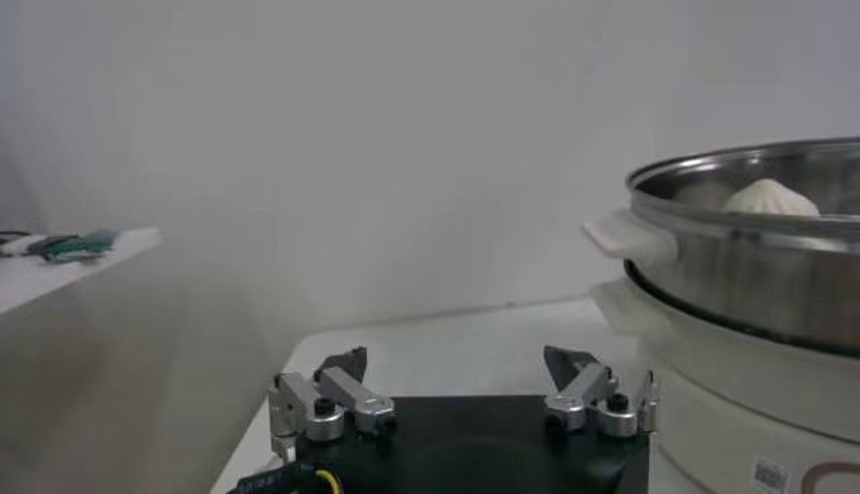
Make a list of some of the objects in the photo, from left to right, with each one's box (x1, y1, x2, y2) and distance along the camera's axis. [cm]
- white electric steamer pot: [583, 138, 860, 494]; 25.1 cm
- stainless steel steamer basket: [628, 138, 860, 357]; 22.6 cm
- white steamed bun: [723, 179, 820, 216]; 37.1 cm

